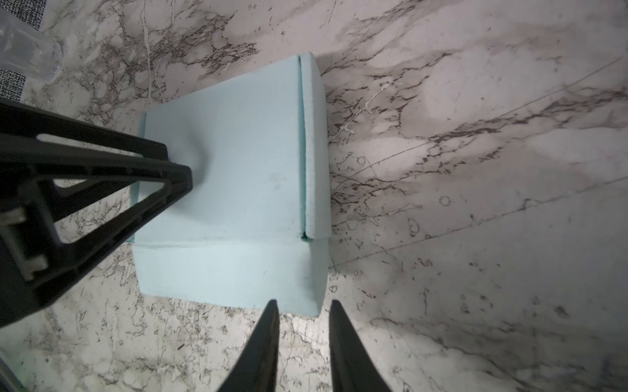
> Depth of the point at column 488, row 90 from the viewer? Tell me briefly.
The point at column 488, row 90 lies at roughly 126 mm from the camera.
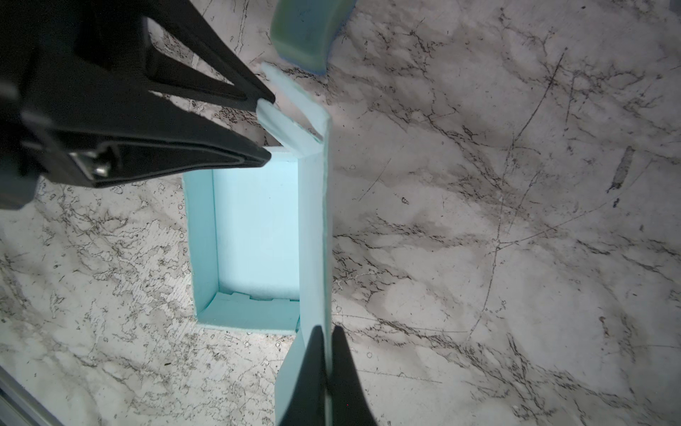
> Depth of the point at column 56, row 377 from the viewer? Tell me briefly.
The point at column 56, row 377 lies at roughly 285 mm from the camera.
